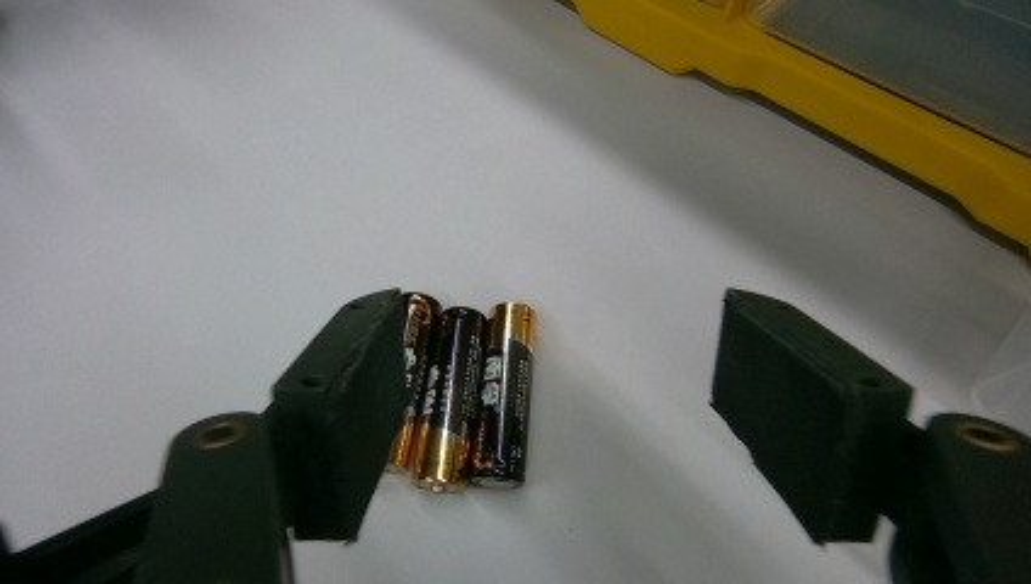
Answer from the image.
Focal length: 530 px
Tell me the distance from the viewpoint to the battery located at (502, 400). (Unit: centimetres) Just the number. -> 13.7
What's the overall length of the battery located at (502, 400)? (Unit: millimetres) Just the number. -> 50
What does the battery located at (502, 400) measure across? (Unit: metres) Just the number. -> 0.013
